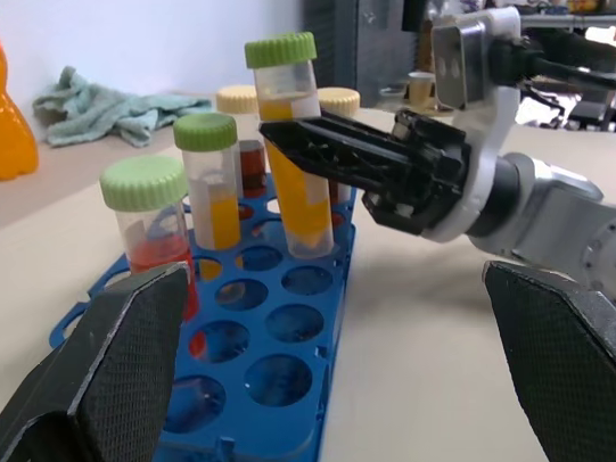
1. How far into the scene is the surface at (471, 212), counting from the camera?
Estimated at 24.6 centimetres.
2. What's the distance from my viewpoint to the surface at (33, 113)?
The depth is 59.1 centimetres.
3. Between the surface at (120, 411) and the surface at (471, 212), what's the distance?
Just about 21.8 centimetres.
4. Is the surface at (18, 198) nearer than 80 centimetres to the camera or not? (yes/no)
Yes.
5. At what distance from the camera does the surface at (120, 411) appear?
6.5 centimetres.
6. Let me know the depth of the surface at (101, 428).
Its depth is about 6.0 centimetres.
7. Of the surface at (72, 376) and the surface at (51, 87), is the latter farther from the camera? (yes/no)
Yes.
